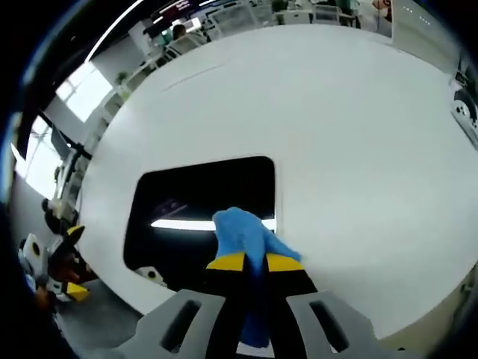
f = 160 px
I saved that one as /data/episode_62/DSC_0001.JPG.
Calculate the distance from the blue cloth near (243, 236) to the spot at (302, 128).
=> 0.147m
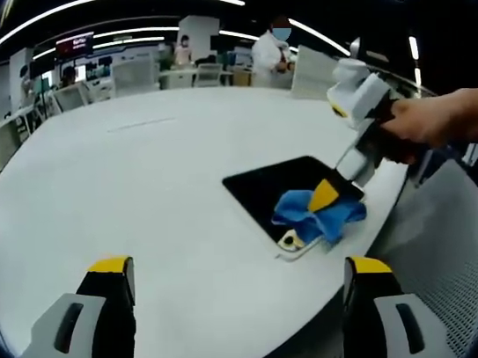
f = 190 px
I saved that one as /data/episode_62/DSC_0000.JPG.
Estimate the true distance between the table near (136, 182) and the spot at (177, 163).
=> 0.087m
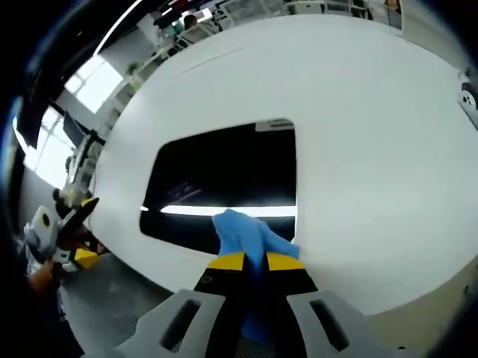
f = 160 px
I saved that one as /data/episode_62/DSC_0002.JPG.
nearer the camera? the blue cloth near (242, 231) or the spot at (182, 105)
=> the blue cloth near (242, 231)
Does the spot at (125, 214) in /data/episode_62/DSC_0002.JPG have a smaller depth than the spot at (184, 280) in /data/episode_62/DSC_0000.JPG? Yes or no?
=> no
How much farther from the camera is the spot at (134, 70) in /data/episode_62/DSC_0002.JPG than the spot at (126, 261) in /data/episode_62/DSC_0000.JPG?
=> 2.313m
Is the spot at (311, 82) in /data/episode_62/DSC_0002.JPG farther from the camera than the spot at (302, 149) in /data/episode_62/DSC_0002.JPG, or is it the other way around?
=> the spot at (311, 82) in /data/episode_62/DSC_0002.JPG
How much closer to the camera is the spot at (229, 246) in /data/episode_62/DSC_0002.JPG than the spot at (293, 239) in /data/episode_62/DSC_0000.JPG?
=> 0.096m
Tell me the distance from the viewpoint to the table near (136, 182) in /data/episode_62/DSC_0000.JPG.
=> 0.273m
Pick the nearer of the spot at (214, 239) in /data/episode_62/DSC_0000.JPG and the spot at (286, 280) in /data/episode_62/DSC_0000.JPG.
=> the spot at (286, 280) in /data/episode_62/DSC_0000.JPG
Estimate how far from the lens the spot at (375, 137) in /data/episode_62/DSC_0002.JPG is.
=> 0.134m
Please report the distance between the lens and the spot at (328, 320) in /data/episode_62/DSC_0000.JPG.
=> 0.129m
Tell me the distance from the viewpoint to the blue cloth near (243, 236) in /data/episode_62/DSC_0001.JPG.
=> 0.112m
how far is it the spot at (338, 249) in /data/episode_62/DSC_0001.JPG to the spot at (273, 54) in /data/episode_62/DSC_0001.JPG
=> 0.448m
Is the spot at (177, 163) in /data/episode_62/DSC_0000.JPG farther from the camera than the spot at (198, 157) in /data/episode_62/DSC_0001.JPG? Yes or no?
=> yes
